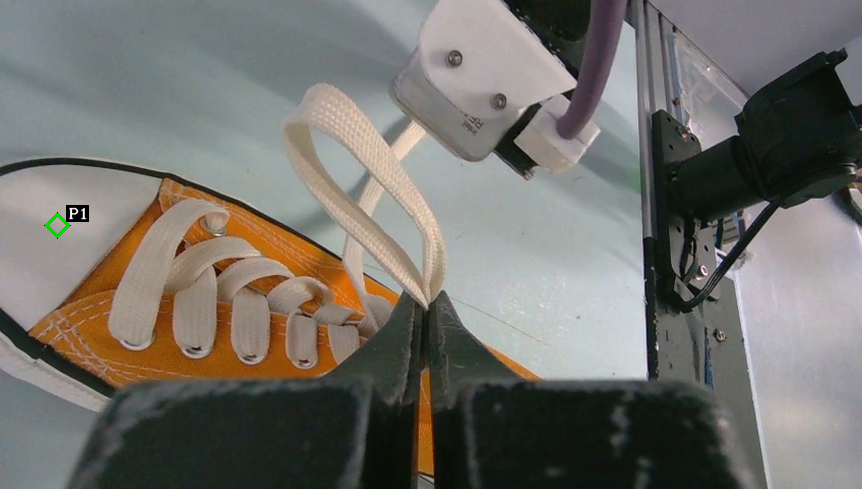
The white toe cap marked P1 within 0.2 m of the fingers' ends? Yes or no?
yes

